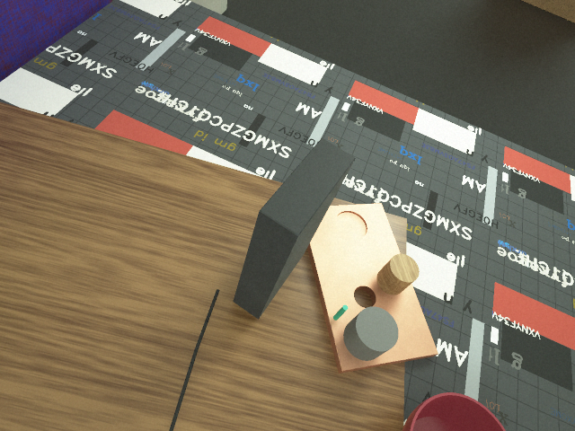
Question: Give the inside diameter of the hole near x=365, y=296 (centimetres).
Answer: Around 3 centimeters

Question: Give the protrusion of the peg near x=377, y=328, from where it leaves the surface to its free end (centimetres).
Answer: Around 4 centimeters

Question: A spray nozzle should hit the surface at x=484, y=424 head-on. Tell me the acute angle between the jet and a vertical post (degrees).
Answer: Around 79°

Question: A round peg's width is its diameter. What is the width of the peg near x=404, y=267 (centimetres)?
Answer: Around 4 centimeters

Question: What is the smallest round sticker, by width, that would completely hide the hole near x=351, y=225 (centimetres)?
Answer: Around 4 centimeters

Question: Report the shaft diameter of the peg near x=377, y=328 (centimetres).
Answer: Around 5 centimeters

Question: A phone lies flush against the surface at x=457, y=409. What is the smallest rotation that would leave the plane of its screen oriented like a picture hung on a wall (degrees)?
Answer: Around 17°

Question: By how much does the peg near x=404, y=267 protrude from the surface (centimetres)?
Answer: Around 4 centimeters

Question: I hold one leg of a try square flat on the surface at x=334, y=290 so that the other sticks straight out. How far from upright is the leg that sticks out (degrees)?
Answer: Around 0°

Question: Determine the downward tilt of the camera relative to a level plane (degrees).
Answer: Around 55°

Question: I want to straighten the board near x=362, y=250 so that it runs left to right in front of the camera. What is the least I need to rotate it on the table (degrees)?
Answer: Around 78°

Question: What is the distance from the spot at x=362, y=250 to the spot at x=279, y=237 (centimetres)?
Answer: Around 22 centimeters

